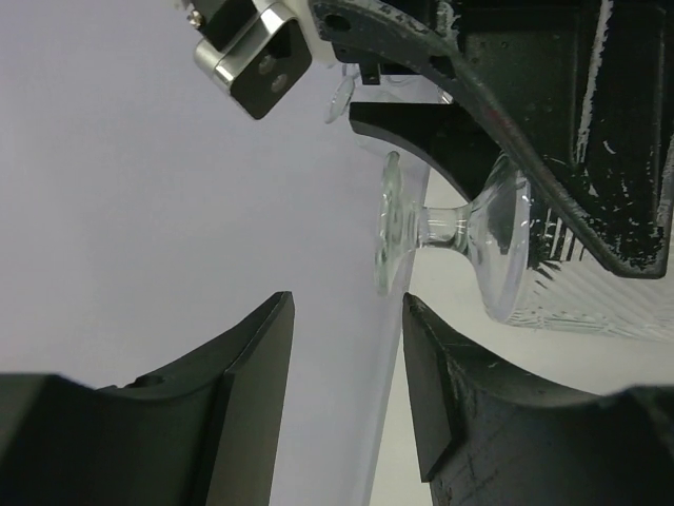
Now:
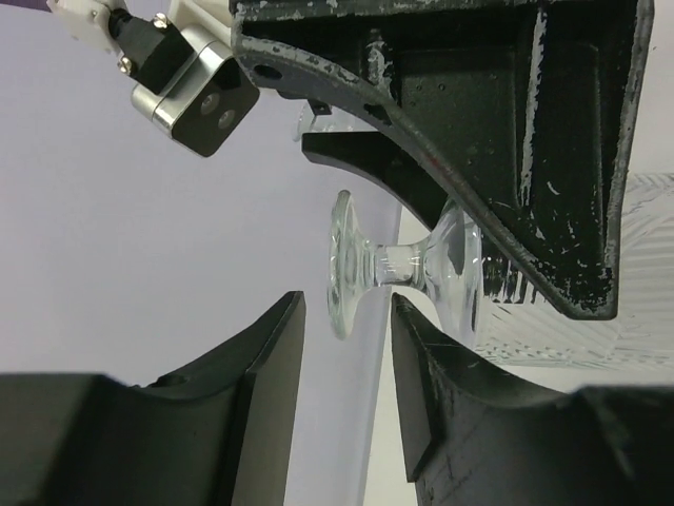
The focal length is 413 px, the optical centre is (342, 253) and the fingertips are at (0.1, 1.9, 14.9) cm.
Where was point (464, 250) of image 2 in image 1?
[515, 210]
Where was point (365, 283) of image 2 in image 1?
[409, 243]
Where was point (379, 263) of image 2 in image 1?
[424, 224]
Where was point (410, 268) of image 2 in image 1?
[452, 229]
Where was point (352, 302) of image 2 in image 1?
[396, 261]
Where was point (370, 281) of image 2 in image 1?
[413, 242]
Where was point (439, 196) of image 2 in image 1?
[483, 167]
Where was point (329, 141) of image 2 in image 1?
[375, 111]
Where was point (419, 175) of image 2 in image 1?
[463, 147]
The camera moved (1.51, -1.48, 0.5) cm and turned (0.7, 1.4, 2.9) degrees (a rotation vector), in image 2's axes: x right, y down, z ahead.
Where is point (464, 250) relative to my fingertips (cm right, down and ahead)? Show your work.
Same point in image 1: (515, 210)
Lens distortion: small
With the camera's turn undone = (515, 210) rotated by (-0.7, -1.4, -2.9) degrees = (501, 207)
Parallax in y = 207 − 250 = -43 px
Pixels from centre = 207 − 253 = -46 px
Depth = (focal length × move down − pixels from centre × move ahead) / parallax = (413 × (-1.48) − (-46) × 0.5) / (-43) = (-611.24 − (-23)) / (-43) = -588.24 / (-43) = 13.7 cm
Right of the camera = (x − centre x) × depth / focal length = (464 − 342) × 13.7 / 413 = 4.0 cm
Down from the camera = (y − centre y) × depth / focal length = (250 − 253) × 13.7 / 413 = -0.1 cm
Offset = (right, down, depth) − fingertips = (4.0, -0.1, 13.7) − (0.1, 1.9, 14.9) = (3.9, -2.0, -1.2) cm
Between the fingers? no
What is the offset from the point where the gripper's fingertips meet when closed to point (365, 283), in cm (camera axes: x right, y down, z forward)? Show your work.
Same point in image 1: (409, 243)
Lens distortion: small
With the camera's turn undone = (409, 243) rotated by (-0.7, -1.4, -2.9) degrees = (398, 245)
Parallax in y = 245 − 283 = -38 px
Pixels from centre = 245 − 253 = -8 px
Depth = (focal length × move down − pixels from centre × move ahead) / parallax = (413 × (-1.48) − (-8) × 0.5) / (-38) = (-611.24 − (-4)) / (-38) = -607.24 / (-38) = 16.0 cm
Right of the camera = (x − centre x) × depth / focal length = (365 − 342) × 16.0 / 413 = 0.9 cm
Down from the camera = (y − centre y) × depth / focal length = (283 − 253) × 16.0 / 413 = 1.2 cm
Offset = (right, down, depth) − fingertips = (0.9, 1.2, 16.0) − (0.1, 1.9, 14.9) = (0.8, -0.7, 1.1) cm
Between the fingers? maybe
